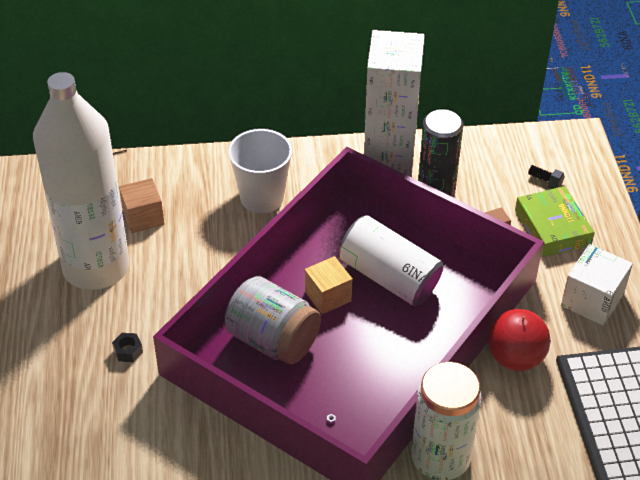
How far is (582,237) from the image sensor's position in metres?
1.642

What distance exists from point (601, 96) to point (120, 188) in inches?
76.01

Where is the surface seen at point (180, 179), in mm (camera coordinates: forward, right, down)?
(1743, -195, -84)

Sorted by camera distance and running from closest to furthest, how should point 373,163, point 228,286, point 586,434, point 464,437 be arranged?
point 464,437, point 586,434, point 228,286, point 373,163

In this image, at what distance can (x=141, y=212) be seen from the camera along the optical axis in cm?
165.1

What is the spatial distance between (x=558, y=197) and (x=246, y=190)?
0.420 meters

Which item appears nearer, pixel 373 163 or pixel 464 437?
pixel 464 437

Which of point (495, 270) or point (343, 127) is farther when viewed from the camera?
point (343, 127)

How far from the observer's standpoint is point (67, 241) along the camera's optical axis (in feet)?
5.064

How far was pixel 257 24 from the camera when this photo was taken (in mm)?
2020

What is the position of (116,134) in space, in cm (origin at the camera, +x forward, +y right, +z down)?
(216.2, -35.2, -18.3)

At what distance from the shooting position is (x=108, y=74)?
2.064 m

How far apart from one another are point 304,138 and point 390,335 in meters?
0.380

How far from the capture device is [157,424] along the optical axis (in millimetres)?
1465

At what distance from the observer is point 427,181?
1.679 metres

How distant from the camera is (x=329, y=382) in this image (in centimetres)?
150.4

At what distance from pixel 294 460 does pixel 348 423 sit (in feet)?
0.261
